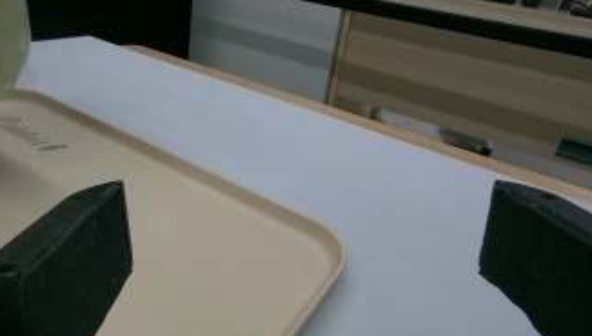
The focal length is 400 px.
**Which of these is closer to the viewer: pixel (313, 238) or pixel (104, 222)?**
pixel (104, 222)

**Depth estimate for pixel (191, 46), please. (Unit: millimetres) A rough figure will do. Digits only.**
1820

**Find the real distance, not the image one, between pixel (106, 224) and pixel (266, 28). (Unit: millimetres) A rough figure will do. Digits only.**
1633

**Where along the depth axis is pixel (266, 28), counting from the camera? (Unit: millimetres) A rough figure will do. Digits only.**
1603

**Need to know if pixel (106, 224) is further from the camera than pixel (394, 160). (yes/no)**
No

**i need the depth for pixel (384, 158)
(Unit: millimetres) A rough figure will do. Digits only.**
397

